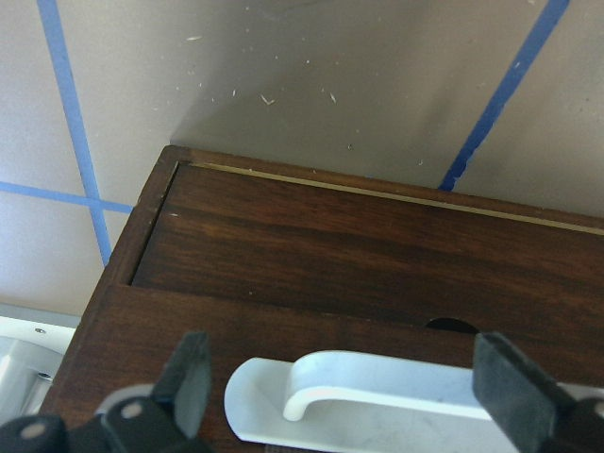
Q1. Could you estimate how far the handle at (344, 378) is from the fingertips of the gripper? No need to be exact.
A1. approximately 2 cm

